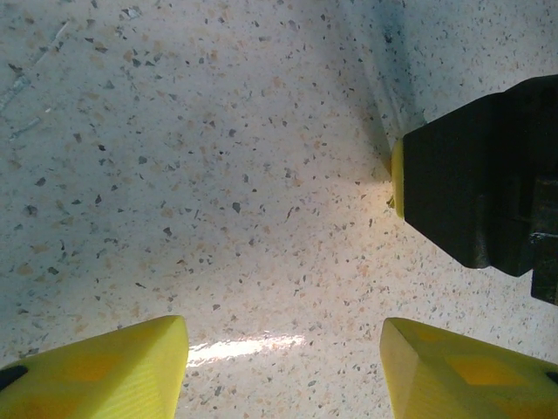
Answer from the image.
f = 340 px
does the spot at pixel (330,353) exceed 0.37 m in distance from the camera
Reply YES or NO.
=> NO.
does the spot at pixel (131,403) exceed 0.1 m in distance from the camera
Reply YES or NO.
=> NO.
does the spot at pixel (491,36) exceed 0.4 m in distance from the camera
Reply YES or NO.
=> NO.
